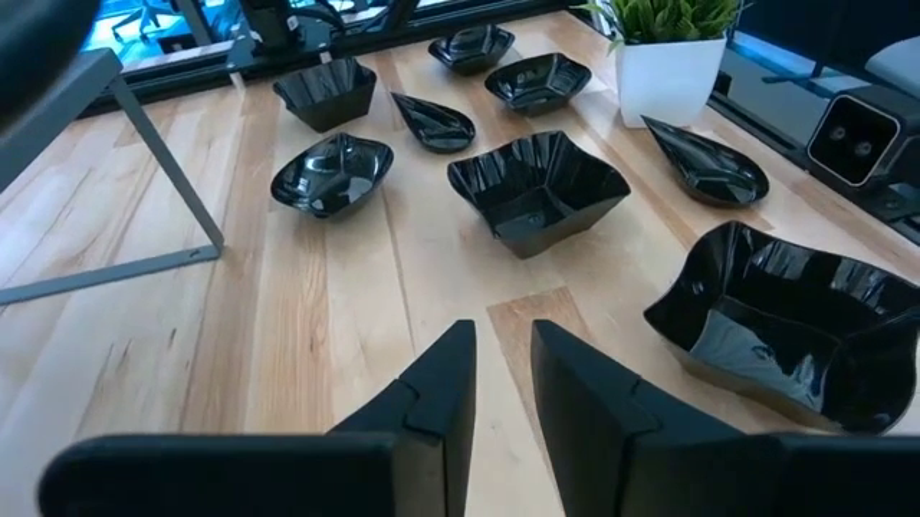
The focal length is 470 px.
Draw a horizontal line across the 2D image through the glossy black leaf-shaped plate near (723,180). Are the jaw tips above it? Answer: no
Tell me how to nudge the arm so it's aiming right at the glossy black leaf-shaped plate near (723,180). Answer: right 15.2 cm; up 0.6 cm
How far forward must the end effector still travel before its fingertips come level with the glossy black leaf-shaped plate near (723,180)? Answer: 19.3 cm
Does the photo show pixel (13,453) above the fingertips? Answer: no
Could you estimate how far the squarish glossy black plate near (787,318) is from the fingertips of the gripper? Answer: 18.2 cm
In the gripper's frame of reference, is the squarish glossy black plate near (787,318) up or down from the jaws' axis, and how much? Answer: down 4.4 cm
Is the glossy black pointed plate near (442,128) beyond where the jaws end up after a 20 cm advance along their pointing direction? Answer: yes
